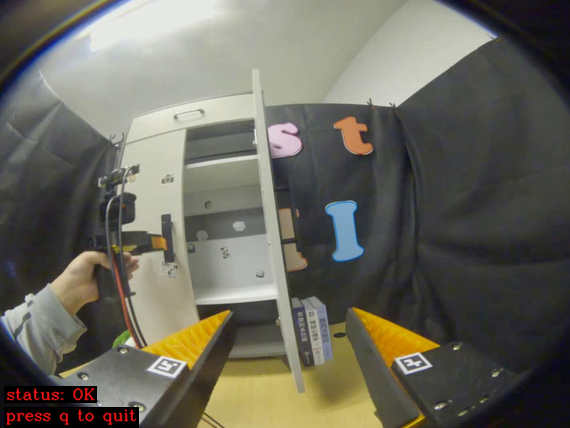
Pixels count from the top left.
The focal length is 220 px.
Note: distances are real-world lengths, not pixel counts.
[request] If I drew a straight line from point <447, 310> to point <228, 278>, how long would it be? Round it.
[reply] 42 inches
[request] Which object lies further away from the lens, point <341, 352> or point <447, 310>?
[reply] point <447, 310>
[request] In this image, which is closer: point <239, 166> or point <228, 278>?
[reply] point <239, 166>
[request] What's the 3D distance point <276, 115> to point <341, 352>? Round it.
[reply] 52 inches
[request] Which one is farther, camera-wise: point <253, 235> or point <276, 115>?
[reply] point <276, 115>
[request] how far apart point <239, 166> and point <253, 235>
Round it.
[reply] 13 inches
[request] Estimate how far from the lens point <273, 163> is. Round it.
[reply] 39 inches
